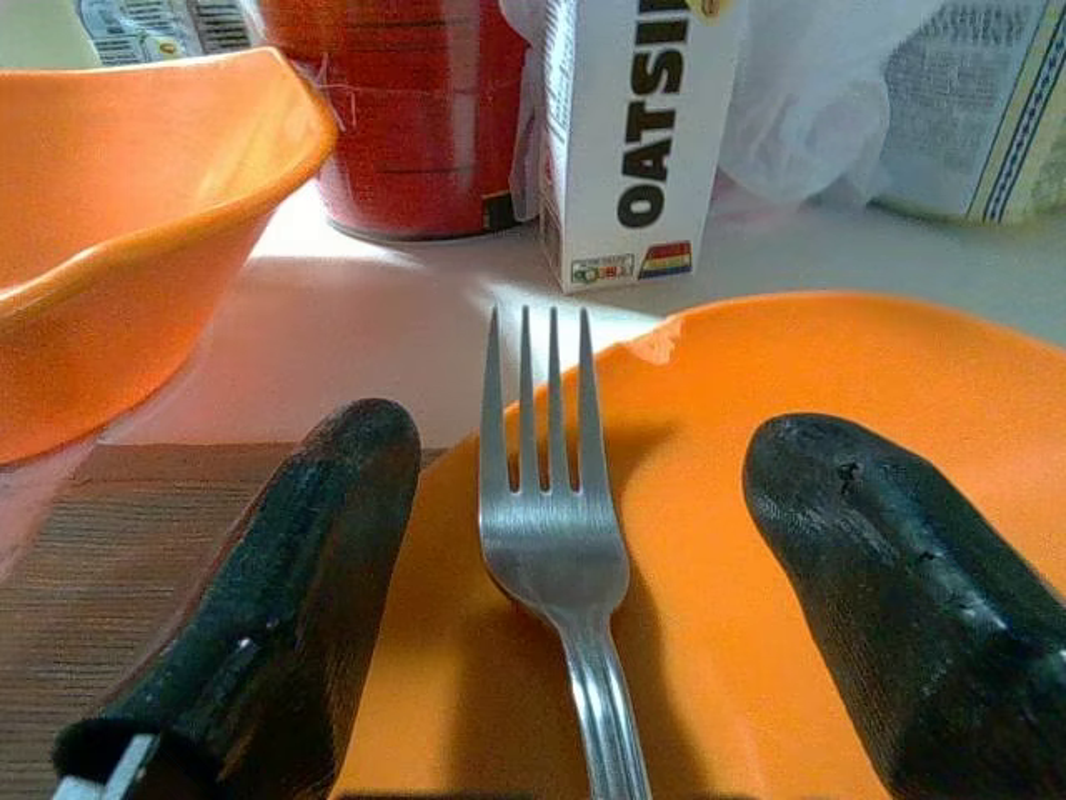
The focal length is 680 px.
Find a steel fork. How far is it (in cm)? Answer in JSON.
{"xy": [550, 532], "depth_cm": 11.8}
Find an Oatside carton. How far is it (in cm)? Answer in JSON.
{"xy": [642, 134], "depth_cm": 18.4}
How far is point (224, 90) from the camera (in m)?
0.211
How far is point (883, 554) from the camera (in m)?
0.071
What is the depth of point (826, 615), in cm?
8.3
